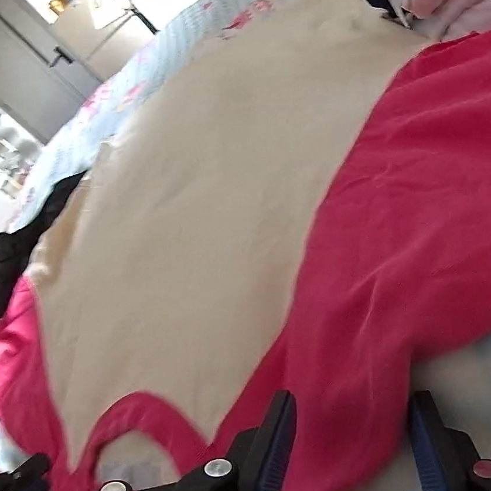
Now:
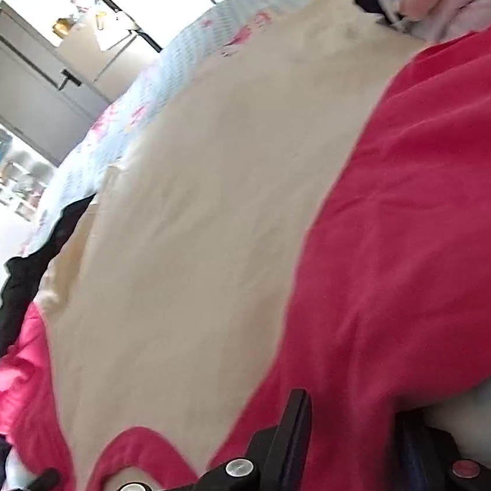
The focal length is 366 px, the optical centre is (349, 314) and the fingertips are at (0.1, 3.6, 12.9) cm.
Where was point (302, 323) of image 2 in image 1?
[314, 287]
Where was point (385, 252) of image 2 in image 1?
[395, 226]
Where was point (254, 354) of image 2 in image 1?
[266, 317]
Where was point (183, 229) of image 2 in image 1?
[183, 203]
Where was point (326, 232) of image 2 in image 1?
[336, 207]
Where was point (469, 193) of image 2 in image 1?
[469, 177]
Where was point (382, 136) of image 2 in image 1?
[387, 123]
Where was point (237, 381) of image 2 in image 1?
[248, 342]
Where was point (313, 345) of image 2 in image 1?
[326, 307]
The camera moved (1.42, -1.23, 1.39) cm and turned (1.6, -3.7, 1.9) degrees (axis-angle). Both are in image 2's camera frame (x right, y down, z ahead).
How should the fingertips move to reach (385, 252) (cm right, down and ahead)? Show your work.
Match in image 1: (395, 226)
Lens distortion: small
With the camera's turn undone = (395, 226) rotated by (-1.6, 3.7, -1.9) degrees = (416, 234)
Shift in x = 416 − 385 = 31 px
Pixels from centre = 416 − 349 = 67 px
Depth = (focal length × move right − pixels from centre × move ahead) ÷ shift = (366 × 1.42 − 67 × 1.39) ÷ 31 = (519.72 − 93.13) ÷ 31 = 426.59 ÷ 31 = 13.8 cm
Right of the camera = (x − centre x) × depth ÷ focal length = (385 − 349) × 13.8 ÷ 366 = 1.4 cm
Down from the camera = (y − centre y) × depth ÷ focal length = (252 − 314) × 13.8 ÷ 366 = -2.3 cm
From the fingertips = (right, down, depth) − fingertips = (1.4, -2.3, 13.8) − (0.1, 3.6, 12.9) = (1.3, -5.9, 0.9) cm
Between the fingers? no
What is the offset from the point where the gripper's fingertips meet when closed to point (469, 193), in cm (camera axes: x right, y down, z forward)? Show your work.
Match in image 1: (469, 177)
Lens distortion: too large to triangulate
Estimated depth ≈ 13.2 cm
Right of the camera ≈ 4.7 cm
Down from the camera ≈ -4.7 cm
From the fingertips = (right, down, depth) − fingertips = (4.7, -4.7, 13.2) − (0.1, 3.6, 12.9) = (4.6, -8.3, 0.3) cm
Between the fingers? no
